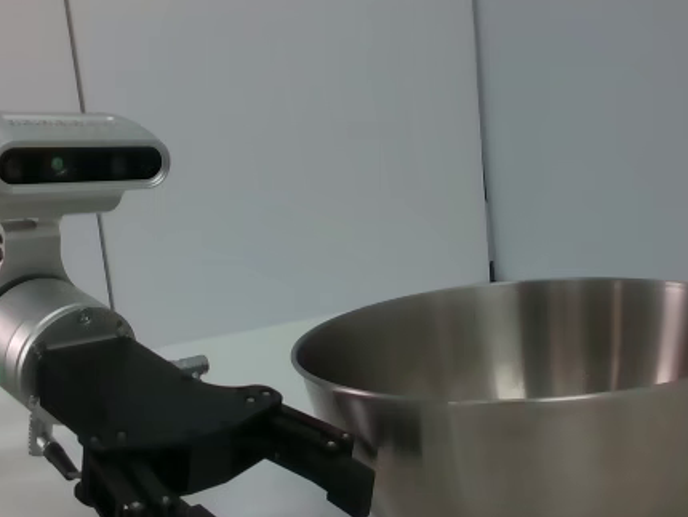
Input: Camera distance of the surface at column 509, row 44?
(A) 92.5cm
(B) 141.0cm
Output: A
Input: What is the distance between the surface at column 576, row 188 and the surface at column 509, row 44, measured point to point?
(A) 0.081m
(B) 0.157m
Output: B
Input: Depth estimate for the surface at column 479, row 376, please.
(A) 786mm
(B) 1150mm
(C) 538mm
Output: C
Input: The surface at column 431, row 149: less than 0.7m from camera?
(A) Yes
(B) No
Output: B
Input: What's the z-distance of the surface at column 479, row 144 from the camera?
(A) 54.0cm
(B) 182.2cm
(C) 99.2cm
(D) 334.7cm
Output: C
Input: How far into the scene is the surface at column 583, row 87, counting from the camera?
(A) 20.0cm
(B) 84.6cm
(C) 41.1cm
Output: B
